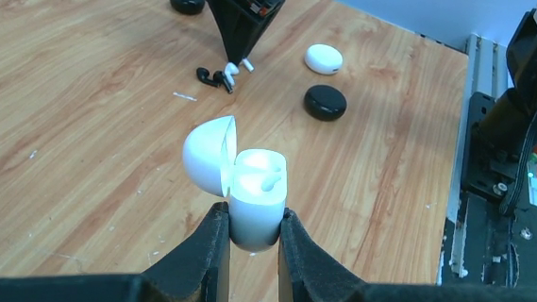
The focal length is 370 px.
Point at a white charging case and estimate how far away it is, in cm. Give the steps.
Position in the image: (323, 59)
Opposite edges: (305, 53), (342, 65)
Span in the image = sqrt((342 - 305)^2 + (65 - 53)^2) = 39 px
Actual span ≈ 5.0 cm
Depth = focal length * actual span / span in the image = 370 * 5.0 / 39 = 47.4 cm
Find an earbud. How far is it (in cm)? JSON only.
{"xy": [201, 72], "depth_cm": 41.5}
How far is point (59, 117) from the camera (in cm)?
34.6
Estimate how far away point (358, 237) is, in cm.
32.4
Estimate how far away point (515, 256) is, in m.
0.34
